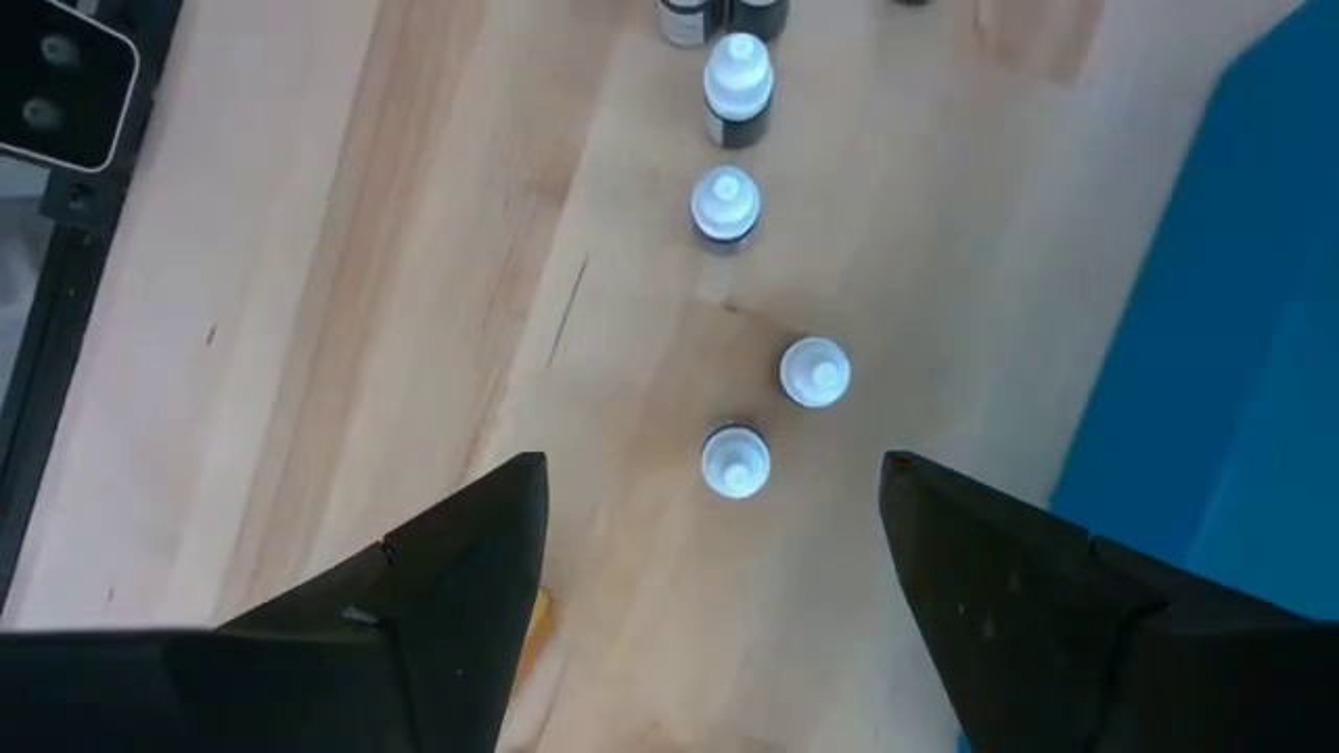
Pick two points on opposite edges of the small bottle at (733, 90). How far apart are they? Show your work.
True size ≈ 1.7 cm
Endpoints: (706, 90), (773, 90)
Size in the image = 773 - 706 = 67 px
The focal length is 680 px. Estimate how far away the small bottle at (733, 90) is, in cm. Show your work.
Depth = focal length × true size / size in the image = 680 × 1.7 / 67 = 17.3 cm
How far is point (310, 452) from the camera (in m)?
0.219
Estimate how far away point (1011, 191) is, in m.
0.199
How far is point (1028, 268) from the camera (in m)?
0.199
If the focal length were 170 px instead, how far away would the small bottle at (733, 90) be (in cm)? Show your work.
Depth = focal length × true size / size in the image = 170 × 1.7 / 67 = 4.3 cm
